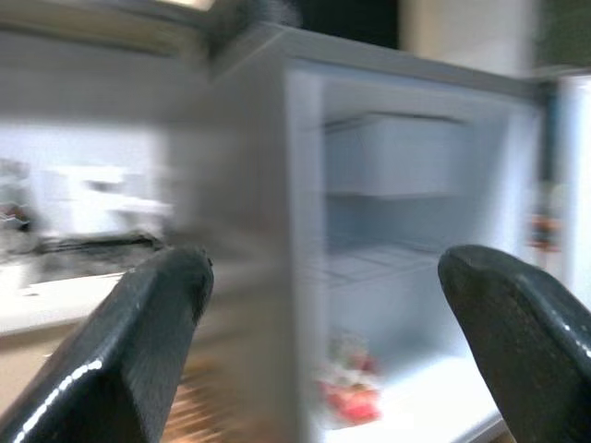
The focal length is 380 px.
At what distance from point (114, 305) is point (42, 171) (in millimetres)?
937

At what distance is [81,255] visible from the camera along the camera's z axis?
2.615 feet

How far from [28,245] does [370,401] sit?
82.6 centimetres

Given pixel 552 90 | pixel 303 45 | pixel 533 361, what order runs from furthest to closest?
1. pixel 552 90
2. pixel 303 45
3. pixel 533 361

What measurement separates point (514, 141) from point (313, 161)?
34.1 centimetres

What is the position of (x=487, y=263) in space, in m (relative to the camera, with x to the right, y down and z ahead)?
(0.041, 0.009, 0.082)

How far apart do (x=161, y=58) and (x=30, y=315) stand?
1.924 ft

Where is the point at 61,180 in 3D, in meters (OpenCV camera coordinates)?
(-0.532, -0.090, 0.839)

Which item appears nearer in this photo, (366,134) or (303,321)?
(303,321)

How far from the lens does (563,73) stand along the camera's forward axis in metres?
0.455

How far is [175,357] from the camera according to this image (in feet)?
0.257

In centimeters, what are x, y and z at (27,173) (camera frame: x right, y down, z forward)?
(-60.4, -10.4, 83.3)

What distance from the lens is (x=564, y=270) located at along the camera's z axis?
18.59 inches

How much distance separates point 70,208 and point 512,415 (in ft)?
3.162

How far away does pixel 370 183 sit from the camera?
0.479m

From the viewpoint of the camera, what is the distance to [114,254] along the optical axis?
80.2cm

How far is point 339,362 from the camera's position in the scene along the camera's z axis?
0.485 meters

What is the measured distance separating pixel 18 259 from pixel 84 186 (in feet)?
0.678

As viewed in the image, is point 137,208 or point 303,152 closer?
point 303,152

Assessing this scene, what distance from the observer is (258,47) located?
330 millimetres

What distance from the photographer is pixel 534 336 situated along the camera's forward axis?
65 millimetres

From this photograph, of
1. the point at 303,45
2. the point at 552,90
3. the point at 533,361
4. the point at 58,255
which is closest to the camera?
the point at 533,361

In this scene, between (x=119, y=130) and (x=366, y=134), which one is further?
(x=119, y=130)
